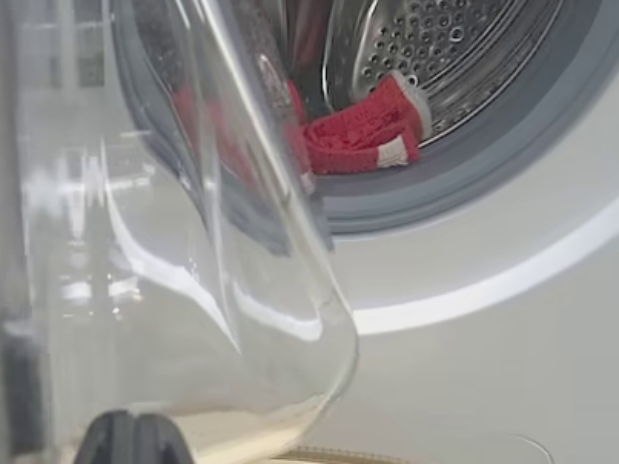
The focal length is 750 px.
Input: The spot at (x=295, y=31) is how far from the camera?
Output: Estimated at 78.8 cm.
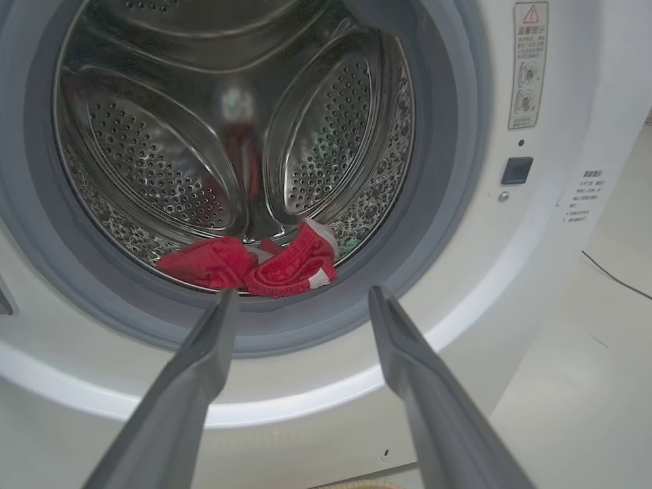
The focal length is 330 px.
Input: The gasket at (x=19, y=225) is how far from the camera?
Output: Estimated at 16.1 cm.
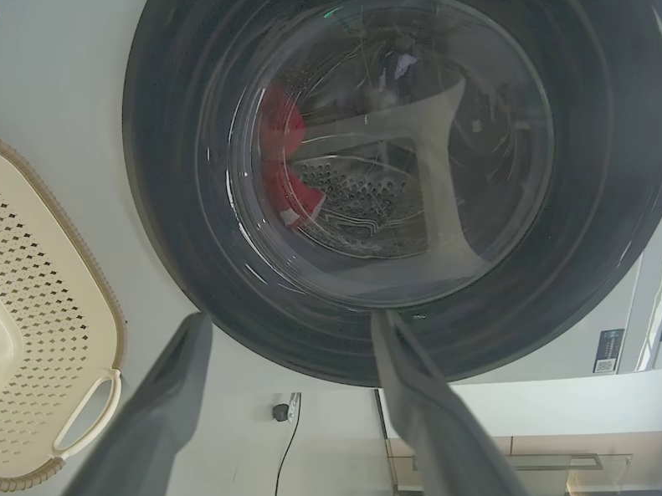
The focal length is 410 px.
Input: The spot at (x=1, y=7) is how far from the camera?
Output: Estimated at 29.9 cm.
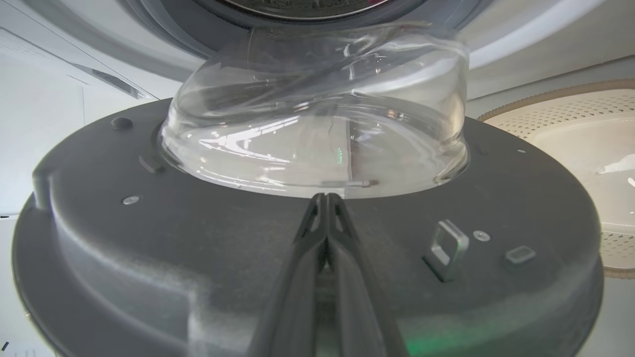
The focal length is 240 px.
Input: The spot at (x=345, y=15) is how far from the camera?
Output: Estimated at 30.6 cm.
